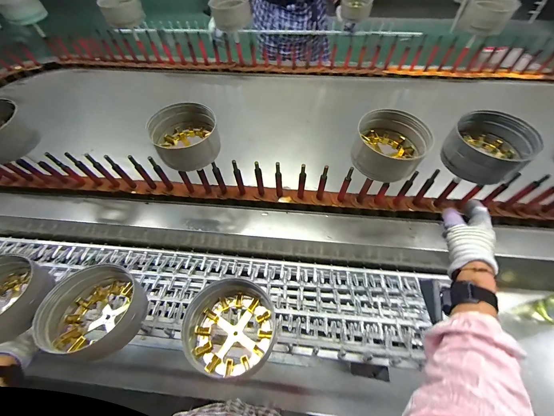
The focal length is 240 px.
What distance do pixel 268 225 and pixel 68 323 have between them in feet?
1.43

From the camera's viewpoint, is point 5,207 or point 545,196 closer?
point 545,196

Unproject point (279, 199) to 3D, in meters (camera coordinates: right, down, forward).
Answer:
(0.006, -0.022, 0.657)

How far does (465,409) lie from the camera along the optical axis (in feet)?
0.90

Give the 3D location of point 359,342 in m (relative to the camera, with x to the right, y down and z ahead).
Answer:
(0.213, 0.344, 0.619)

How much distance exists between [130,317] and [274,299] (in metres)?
0.39

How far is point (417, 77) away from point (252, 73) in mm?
679

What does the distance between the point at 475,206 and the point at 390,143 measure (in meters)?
0.20

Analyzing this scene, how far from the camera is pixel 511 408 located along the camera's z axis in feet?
0.87

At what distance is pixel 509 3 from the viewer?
735 millimetres

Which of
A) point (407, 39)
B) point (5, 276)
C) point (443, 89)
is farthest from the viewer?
point (443, 89)

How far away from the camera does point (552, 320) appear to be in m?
0.66

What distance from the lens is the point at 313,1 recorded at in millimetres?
1198

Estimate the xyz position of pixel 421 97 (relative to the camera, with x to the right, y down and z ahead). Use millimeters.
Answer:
(590, -454, 989)

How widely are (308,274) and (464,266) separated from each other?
1.267 ft

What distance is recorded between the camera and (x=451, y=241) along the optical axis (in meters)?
0.42

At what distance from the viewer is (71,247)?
759mm

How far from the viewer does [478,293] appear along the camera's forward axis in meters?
0.35

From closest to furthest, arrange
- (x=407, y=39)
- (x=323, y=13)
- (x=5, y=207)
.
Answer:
(x=5, y=207), (x=407, y=39), (x=323, y=13)

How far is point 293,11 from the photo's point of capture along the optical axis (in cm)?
116.4

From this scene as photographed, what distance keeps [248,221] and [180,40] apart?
830mm

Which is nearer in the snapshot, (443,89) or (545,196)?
(545,196)

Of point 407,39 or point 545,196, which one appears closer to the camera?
point 545,196
